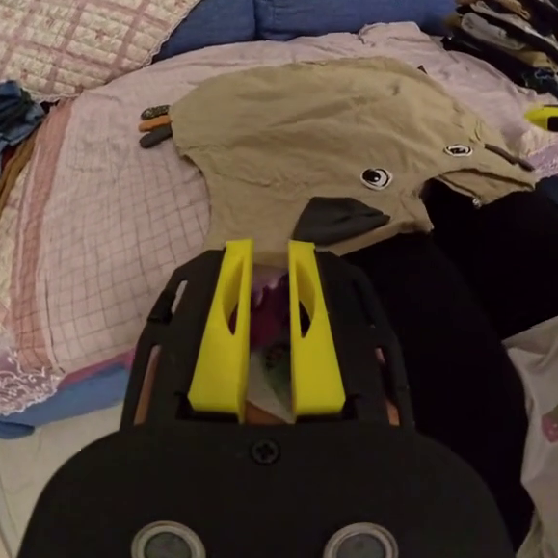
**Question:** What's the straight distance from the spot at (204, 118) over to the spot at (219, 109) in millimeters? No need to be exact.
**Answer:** 40mm

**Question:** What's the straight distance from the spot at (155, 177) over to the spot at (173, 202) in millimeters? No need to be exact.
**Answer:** 71mm

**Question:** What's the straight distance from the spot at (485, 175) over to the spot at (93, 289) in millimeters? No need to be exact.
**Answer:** 587mm

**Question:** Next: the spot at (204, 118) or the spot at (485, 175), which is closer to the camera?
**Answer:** The spot at (485, 175)

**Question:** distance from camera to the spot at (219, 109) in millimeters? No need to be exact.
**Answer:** 455mm

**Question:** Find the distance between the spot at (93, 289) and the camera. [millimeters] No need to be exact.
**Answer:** 290mm

